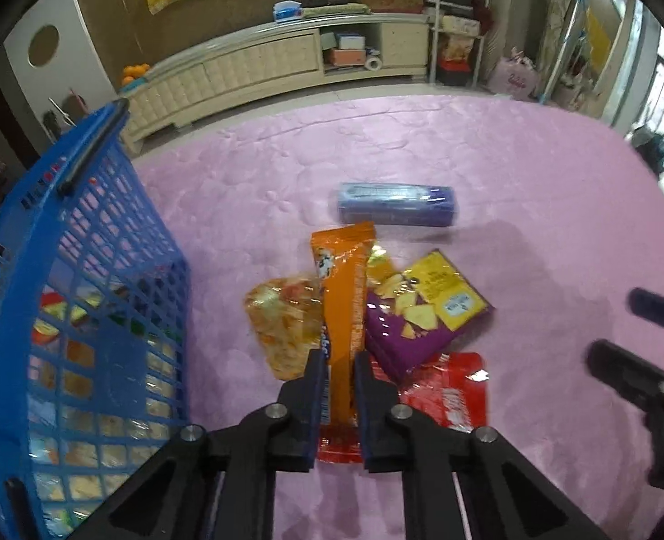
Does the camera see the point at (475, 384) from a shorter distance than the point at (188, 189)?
Yes.
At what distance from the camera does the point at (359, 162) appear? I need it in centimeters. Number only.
22.9
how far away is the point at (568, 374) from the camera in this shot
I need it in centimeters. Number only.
12.1
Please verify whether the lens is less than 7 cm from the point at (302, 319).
No.
